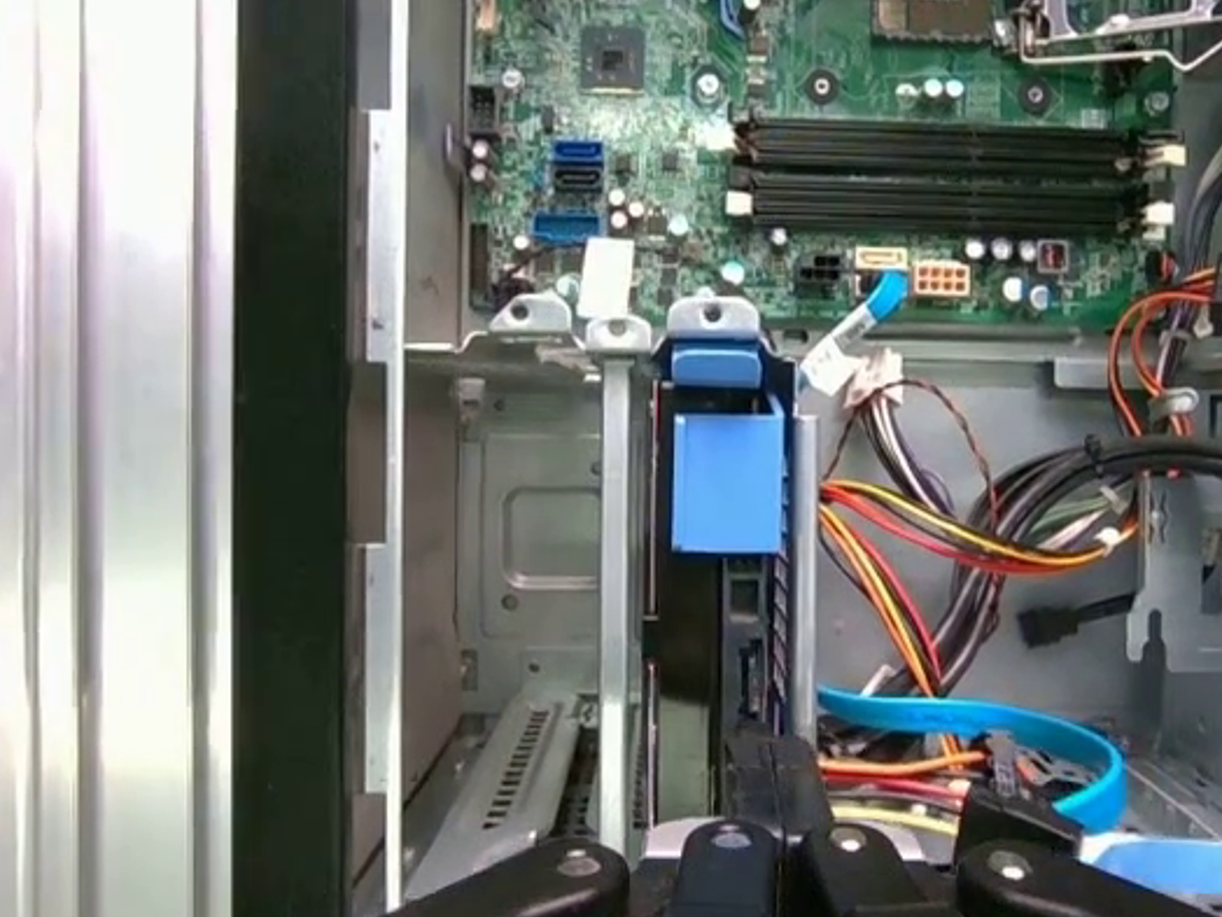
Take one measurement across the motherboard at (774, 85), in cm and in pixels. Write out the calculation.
Actual size ≈ 24.2 cm
Edges: (472, 83), (1172, 89)
Size in pixels = √((1172 − 472)² + (89 − 83)²) = 700 px
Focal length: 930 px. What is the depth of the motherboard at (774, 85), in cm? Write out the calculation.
Depth = focal length × actual size / size in pixels = 930 × 24.2 / 700 = 32.2 cm
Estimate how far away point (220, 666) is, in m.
0.33
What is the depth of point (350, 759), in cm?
15.9
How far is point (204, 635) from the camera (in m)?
0.33
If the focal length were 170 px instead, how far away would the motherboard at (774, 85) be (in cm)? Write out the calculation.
Depth = focal length × actual size / size in pixels = 170 × 24.2 / 700 = 5.9 cm
